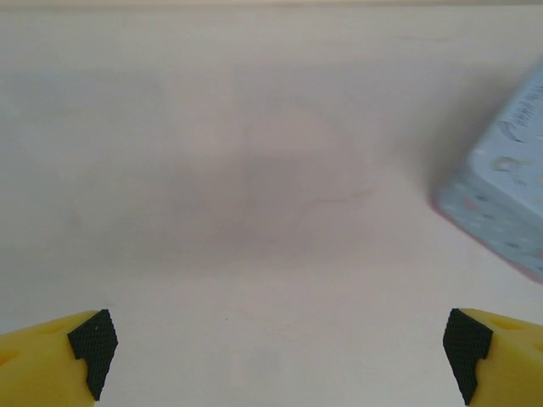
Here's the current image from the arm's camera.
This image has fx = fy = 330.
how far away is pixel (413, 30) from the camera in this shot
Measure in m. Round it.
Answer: 0.44 meters.
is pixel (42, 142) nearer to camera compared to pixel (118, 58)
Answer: Yes.
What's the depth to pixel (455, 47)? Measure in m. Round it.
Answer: 0.43 meters.
